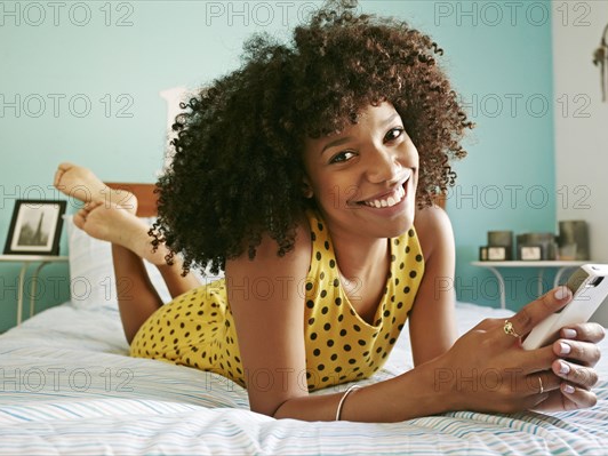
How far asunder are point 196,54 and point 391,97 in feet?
8.36

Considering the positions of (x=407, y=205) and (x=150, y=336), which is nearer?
(x=407, y=205)

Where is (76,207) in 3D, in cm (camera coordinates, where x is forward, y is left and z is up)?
(331, 106, 10)

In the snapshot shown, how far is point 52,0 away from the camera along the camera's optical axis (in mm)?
3356

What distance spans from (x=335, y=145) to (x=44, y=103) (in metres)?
2.66

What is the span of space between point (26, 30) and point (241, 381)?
263cm

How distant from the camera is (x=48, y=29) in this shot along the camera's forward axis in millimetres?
3346

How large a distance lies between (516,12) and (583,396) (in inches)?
131

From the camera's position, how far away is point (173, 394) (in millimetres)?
1028

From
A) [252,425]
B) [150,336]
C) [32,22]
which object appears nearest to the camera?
[252,425]

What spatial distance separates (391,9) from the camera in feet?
12.0

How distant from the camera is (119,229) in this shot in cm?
196

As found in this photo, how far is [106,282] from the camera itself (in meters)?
2.75

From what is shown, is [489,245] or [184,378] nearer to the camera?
[184,378]

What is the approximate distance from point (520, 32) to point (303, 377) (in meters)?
3.18

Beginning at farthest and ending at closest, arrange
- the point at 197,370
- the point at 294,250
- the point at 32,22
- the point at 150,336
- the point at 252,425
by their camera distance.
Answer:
the point at 32,22
the point at 150,336
the point at 197,370
the point at 294,250
the point at 252,425

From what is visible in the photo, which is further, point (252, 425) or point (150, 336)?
point (150, 336)

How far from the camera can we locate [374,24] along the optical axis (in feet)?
3.88

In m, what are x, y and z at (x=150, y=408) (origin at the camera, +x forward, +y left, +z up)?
(0.84, 0.18, -0.21)

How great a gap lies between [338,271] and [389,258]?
4.4 inches

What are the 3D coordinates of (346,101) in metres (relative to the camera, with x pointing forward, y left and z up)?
(1.02, -0.06, 0.18)

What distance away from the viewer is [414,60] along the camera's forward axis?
1180 millimetres

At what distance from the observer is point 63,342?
6.01 ft
